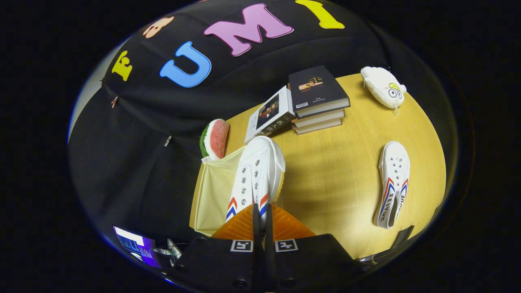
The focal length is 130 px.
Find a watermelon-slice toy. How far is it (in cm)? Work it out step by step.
Location: (215, 138)
Edge pixels: (200, 136), (227, 141)
Apparent size = √((227 - 200)² + (141 - 136)²) = 27 px
Real size ≈ 14.6 cm
Distance from the camera = focal length × real size / apparent size = 130 × 14.6 / 27 = 70.3 cm
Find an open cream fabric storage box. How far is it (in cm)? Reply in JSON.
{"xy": [213, 195], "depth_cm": 39.3}
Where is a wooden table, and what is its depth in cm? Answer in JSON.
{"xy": [333, 171], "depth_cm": 33.9}
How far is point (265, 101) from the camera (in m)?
0.81
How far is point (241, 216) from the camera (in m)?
0.11
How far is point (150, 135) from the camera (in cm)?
88.2
